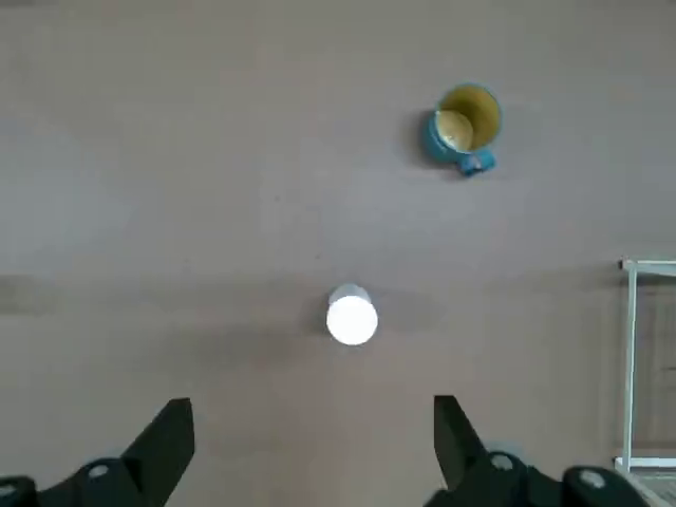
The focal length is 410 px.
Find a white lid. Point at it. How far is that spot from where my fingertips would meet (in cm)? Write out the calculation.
Where the fingertips would meet: pixel (316, 398), depth ≈ 15.6 cm
White lid: pixel (351, 317), depth ≈ 47.9 cm
Forward = object depth − fingertip depth = 47.9 − 15.6 = 32.3 cm
Right of the fingertips ≈ 2.2 cm
Down from the fingertips ≈ 1.8 cm
Total distance = √(forward² + right² + down²) = √(32.3² + 2.2² + 1.8²) = 32.4 cm
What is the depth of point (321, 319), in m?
0.592
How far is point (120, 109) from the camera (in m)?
0.575
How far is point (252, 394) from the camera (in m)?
0.599
